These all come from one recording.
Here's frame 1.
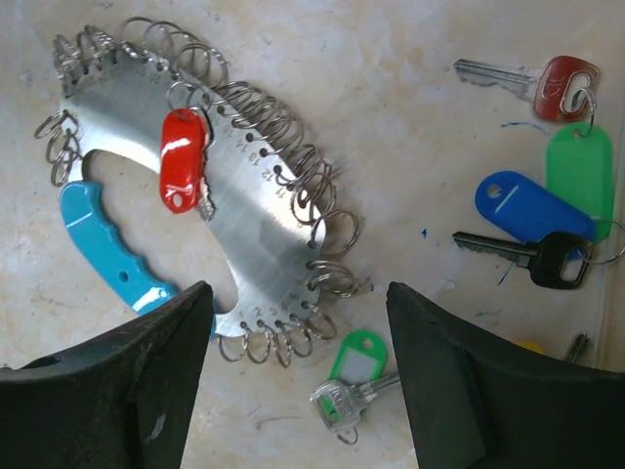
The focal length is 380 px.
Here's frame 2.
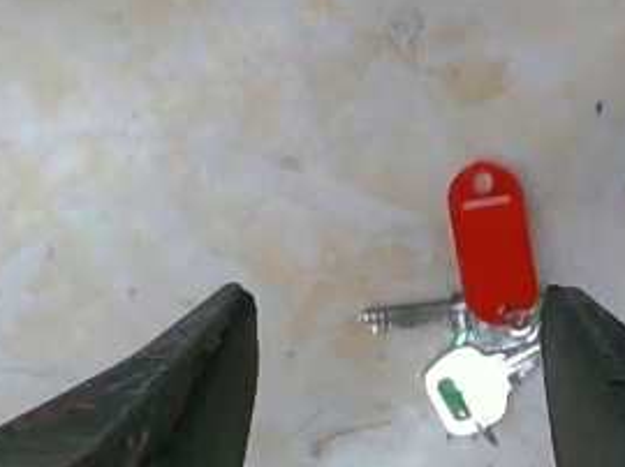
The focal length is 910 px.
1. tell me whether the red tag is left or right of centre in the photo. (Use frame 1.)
left
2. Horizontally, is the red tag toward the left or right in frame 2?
right
